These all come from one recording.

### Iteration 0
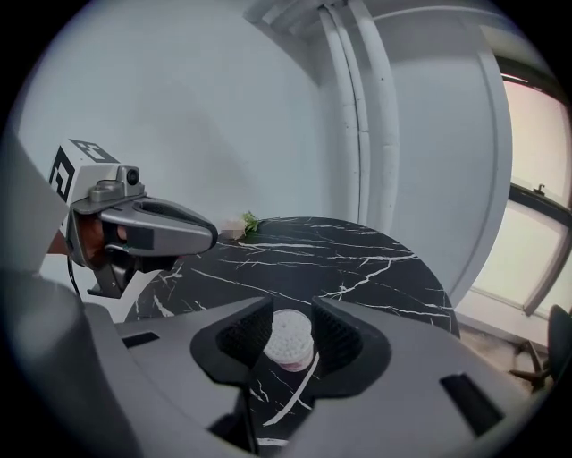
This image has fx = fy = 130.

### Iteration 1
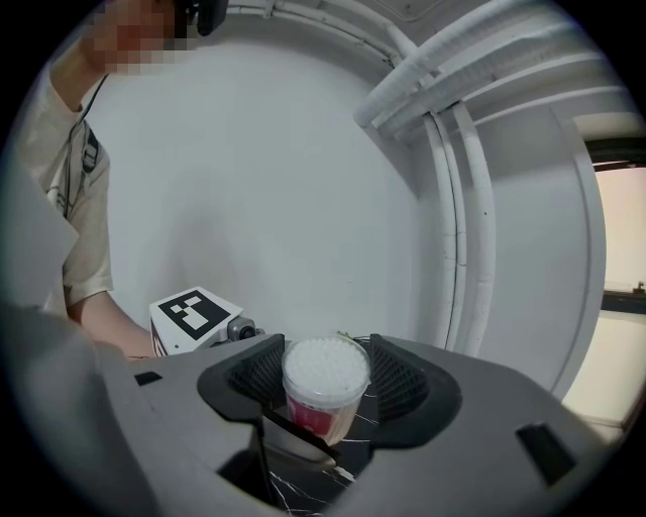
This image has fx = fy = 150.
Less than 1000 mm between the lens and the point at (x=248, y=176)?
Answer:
Yes
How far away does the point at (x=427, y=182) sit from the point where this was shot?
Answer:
Maybe 973 mm.
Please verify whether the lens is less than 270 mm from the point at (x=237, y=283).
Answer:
No
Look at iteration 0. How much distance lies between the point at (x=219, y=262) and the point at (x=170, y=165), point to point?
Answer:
About 450 mm.
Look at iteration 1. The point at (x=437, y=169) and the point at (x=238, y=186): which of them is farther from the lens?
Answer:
the point at (x=437, y=169)
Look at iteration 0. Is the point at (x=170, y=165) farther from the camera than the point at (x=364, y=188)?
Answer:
No
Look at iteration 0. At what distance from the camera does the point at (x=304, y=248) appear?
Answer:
405 mm, roughly.
